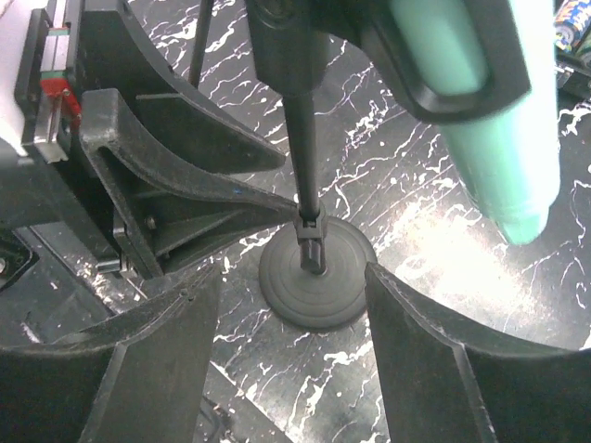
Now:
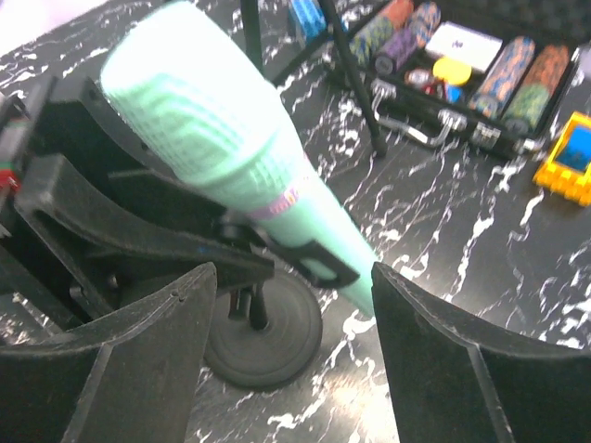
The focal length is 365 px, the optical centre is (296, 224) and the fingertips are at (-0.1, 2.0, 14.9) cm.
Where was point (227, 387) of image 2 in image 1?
[285, 327]
